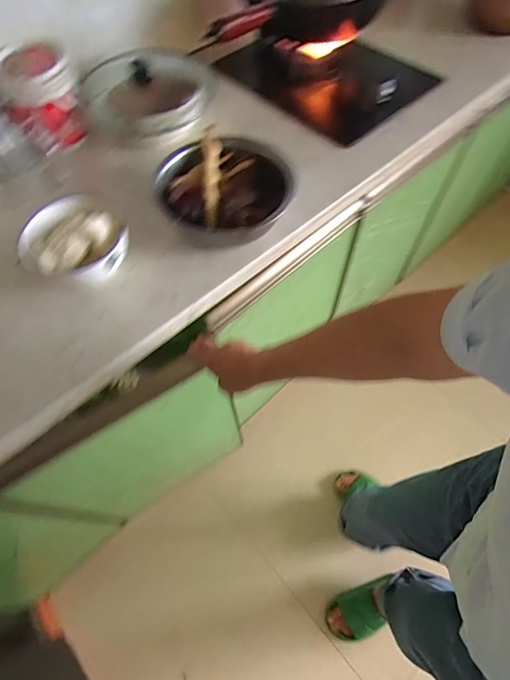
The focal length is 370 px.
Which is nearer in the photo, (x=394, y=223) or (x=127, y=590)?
(x=394, y=223)

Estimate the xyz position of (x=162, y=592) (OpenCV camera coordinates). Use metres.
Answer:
(-0.256, 0.698, 1.036)

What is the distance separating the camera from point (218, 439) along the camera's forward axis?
42.61 inches

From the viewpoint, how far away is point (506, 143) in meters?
1.405

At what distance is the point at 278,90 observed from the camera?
33.48 inches

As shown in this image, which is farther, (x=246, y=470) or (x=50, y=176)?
(x=246, y=470)

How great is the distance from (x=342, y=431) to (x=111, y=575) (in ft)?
2.547

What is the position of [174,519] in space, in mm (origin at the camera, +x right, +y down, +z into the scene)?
(-240, 532, 1111)

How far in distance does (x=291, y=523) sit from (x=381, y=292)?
810mm

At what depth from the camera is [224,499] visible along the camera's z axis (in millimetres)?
1131

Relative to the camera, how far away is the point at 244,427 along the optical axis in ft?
3.741

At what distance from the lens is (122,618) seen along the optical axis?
98.6 centimetres

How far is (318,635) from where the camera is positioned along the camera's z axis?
997mm

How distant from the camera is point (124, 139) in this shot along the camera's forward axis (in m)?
0.714

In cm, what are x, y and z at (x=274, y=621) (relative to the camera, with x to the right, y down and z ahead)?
(5.2, 76.9, 102.1)

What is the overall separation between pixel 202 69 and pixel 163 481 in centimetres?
100.0

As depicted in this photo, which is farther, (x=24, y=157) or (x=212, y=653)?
(x=212, y=653)

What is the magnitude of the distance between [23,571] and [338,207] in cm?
118.1

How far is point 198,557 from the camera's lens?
3.574 feet

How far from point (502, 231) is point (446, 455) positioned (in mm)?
1142

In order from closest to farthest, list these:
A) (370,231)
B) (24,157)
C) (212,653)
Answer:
1. (24,157)
2. (370,231)
3. (212,653)

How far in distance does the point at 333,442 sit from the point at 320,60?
993 millimetres

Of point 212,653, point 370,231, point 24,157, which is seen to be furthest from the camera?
point 212,653
